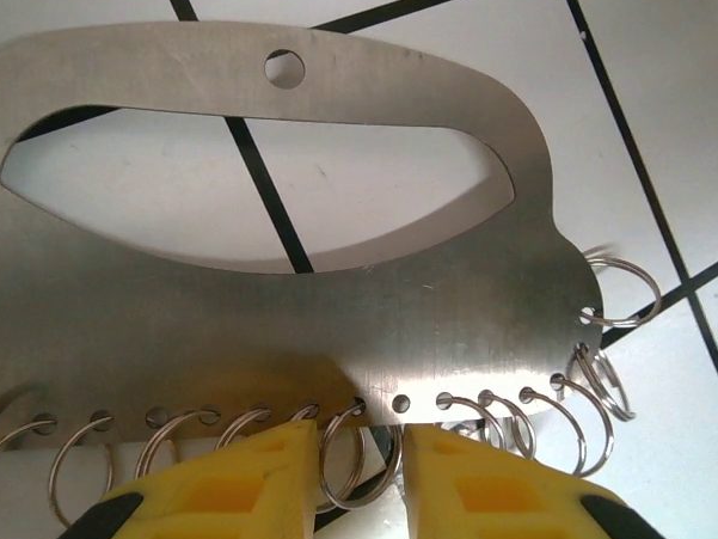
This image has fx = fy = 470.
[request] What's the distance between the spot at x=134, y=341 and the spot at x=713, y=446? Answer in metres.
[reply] Just about 0.158 metres.
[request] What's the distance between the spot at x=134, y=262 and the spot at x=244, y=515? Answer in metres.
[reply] Just about 0.058 metres.
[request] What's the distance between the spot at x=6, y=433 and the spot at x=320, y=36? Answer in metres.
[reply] Just about 0.105 metres.
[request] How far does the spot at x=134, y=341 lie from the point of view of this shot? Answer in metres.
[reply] I'd say 0.095 metres.
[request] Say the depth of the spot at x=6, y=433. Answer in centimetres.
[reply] Looks like 8.7 centimetres.
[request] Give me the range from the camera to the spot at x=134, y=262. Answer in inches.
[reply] It's 3.8 inches away.
